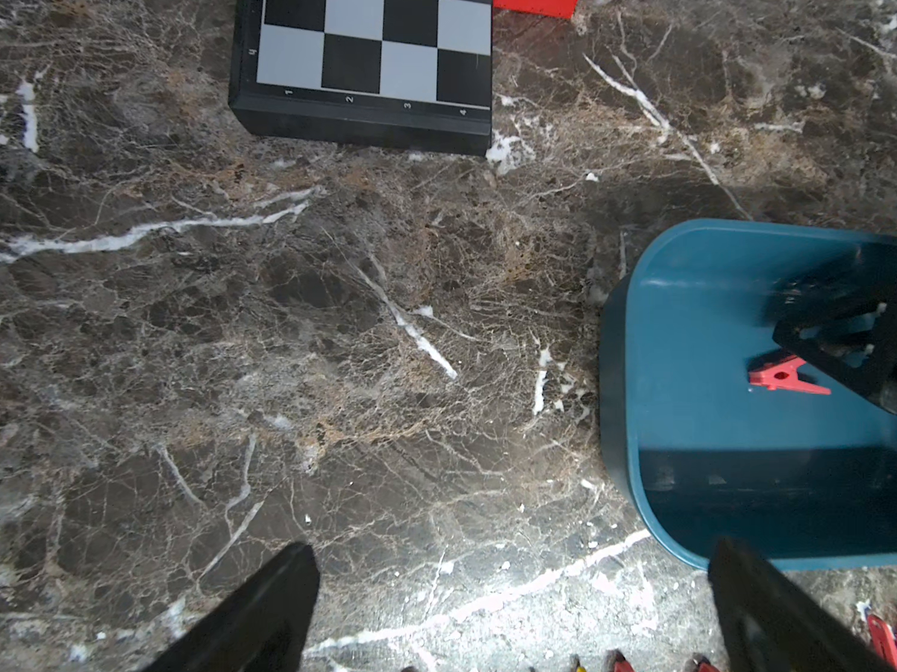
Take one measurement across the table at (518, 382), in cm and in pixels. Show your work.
Physical span ≈ 39.0 cm
Opposite edges: (518, 15), (518, 665)
Span in the image = 665 - 15 = 650 px
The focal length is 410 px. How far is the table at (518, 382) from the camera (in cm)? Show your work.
Depth = focal length * physical span / span in the image = 410 * 39.0 / 650 = 24.6 cm
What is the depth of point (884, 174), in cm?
32.5
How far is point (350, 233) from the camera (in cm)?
24.7
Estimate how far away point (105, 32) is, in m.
0.24
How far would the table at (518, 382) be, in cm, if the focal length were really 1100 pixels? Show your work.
Depth = focal length * physical span / span in the image = 1100 * 39.0 / 650 = 66.0 cm
